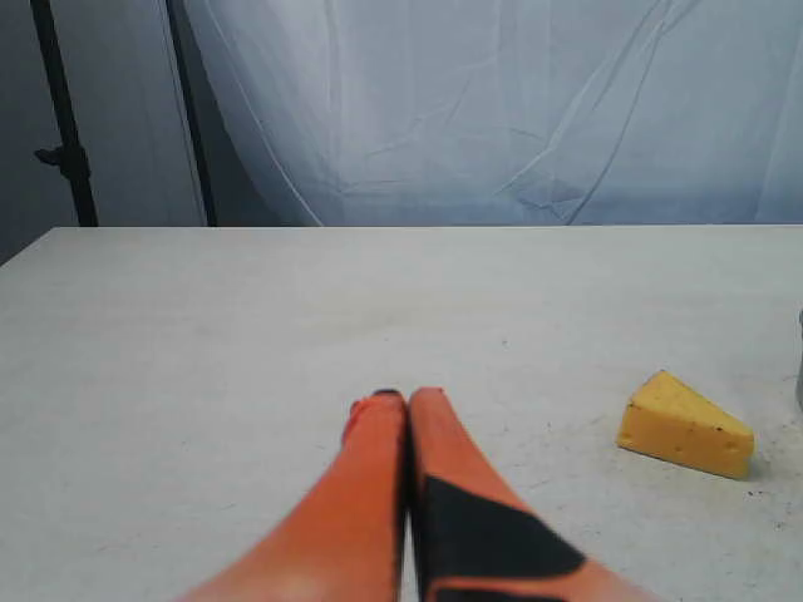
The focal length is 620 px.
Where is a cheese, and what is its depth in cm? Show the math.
Position in the image: (684, 424)
Endpoints: (679, 464), (701, 395)
Span in the image = sqrt((701 - 679)^2 + (464 - 395)^2) = 72 px
Physical span: about 4.3 cm
Distance from the camera = focal length * physical span / span in the image = 620 * 4.3 / 72 = 37.0 cm
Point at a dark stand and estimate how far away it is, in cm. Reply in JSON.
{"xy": [62, 118], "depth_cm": 70.9}
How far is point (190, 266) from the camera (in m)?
0.597
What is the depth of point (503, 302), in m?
0.529
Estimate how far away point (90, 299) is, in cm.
54.3
